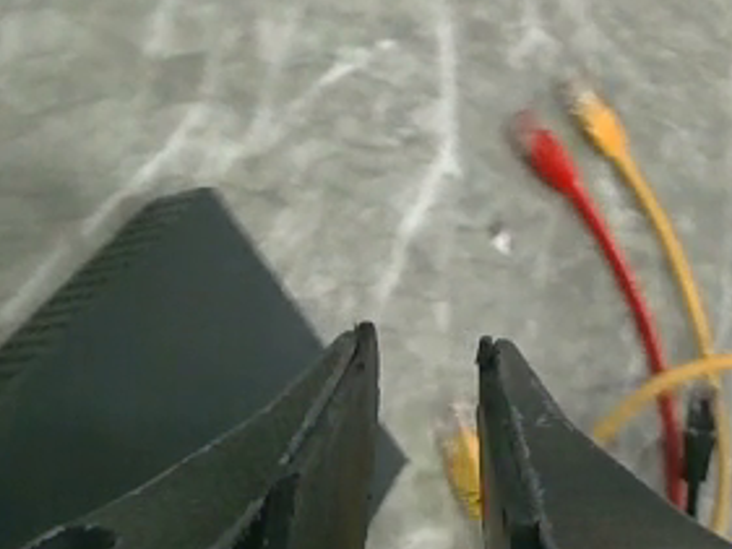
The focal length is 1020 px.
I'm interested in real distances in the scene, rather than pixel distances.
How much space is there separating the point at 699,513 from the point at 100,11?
1.167 ft

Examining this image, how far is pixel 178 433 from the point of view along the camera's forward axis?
9.35 inches

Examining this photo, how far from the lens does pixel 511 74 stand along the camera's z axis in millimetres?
399

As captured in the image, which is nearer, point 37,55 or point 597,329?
point 37,55

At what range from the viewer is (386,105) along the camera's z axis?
1.123 feet

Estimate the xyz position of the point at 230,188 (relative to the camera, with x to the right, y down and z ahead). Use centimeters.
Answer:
(-3.7, -2.4, 28.9)

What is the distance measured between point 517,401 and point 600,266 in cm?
32.9

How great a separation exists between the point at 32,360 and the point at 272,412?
0.392 ft

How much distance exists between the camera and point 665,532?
7.9 centimetres

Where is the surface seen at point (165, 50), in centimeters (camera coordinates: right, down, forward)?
(-5.3, -6.0, 27.8)

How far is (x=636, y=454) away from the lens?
434 millimetres

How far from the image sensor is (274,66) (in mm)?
307

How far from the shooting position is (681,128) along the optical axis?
50.8 cm

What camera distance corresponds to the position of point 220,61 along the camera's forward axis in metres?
0.29

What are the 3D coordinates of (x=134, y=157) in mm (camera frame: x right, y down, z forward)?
(-59, -30, 267)

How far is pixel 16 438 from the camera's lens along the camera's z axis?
21.0cm

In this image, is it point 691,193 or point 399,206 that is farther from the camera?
point 691,193

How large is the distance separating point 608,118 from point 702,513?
0.639 ft

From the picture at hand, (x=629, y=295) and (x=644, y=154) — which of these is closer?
(x=629, y=295)

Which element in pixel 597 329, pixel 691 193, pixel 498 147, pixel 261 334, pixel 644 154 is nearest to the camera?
pixel 261 334

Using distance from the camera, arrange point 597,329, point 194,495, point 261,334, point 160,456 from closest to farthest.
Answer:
point 194,495
point 160,456
point 261,334
point 597,329

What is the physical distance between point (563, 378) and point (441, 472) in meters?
0.08

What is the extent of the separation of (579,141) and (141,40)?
21.8 centimetres
